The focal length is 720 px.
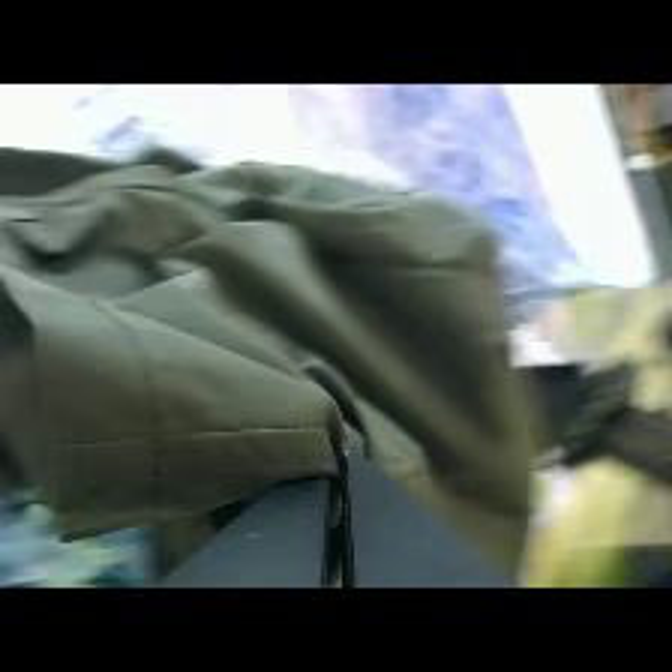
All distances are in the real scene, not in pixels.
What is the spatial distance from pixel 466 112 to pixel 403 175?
15.4 cm

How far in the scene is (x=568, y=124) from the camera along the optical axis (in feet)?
2.88

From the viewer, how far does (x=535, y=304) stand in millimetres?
721

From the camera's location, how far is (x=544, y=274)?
74.9cm

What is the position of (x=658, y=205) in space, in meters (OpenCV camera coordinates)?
(0.450, -0.186, 0.940)

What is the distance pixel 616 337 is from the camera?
0.75 metres

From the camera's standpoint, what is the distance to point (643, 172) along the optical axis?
0.94m

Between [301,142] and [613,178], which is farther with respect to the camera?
[613,178]

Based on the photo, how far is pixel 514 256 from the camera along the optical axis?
0.72 metres

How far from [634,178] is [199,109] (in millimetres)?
659

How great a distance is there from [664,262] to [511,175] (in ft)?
0.98

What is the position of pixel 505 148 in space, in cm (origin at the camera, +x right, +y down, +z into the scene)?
(20.4, -21.2, 76.7)

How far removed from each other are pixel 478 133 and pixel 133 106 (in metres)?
0.40

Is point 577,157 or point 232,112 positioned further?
point 577,157

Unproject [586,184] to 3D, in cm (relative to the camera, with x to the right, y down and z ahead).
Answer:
(32.7, -19.6, 86.2)

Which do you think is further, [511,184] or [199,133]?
[511,184]

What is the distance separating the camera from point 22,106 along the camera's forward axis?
423 mm

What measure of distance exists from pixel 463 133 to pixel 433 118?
4.3 cm

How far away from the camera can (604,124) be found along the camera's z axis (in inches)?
37.24

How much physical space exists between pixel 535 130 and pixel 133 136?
1.721 feet

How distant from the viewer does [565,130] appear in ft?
2.85
